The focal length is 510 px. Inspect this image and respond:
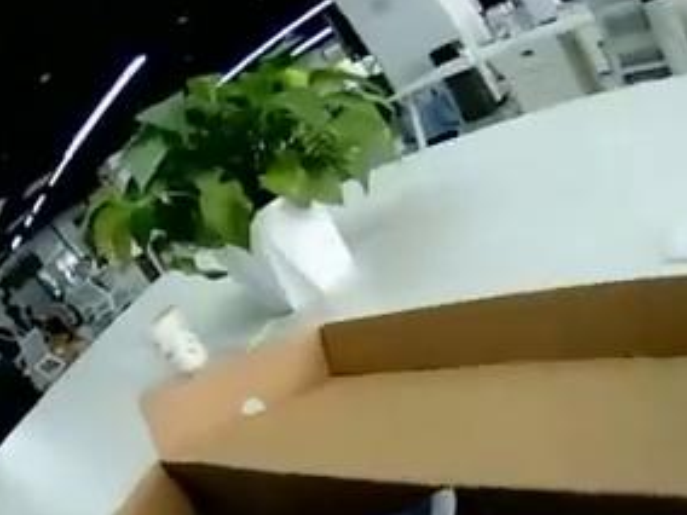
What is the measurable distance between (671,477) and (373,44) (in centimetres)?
584.4

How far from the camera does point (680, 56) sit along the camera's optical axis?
2.036 m

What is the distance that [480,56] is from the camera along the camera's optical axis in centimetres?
302.9

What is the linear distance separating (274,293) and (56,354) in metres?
5.051

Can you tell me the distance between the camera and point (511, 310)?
0.888 ft

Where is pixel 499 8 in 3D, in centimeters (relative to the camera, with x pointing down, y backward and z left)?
(-270.6, -473.6, -160.2)

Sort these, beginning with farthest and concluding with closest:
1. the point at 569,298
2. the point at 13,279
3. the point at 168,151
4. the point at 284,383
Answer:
the point at 13,279 → the point at 168,151 → the point at 284,383 → the point at 569,298

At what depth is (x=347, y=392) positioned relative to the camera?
30.0 cm

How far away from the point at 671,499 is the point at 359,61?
6167 millimetres

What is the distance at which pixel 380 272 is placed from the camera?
22.51 inches

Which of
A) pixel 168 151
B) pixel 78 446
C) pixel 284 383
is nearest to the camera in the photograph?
pixel 284 383

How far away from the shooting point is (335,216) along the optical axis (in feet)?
3.134

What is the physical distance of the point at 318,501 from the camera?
0.573ft

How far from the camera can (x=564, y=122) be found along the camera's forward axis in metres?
0.749

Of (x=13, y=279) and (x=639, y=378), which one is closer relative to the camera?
(x=639, y=378)

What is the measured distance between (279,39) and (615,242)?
627.2 centimetres

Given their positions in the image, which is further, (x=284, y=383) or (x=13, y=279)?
(x=13, y=279)

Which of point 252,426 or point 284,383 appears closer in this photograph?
point 252,426

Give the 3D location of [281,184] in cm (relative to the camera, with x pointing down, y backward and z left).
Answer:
(-7.3, -50.2, 5.9)

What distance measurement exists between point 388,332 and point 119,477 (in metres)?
0.366

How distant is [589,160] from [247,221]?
0.393 meters

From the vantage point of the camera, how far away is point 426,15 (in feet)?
16.307

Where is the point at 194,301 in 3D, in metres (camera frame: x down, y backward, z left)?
(0.084, -1.030, 0.307)
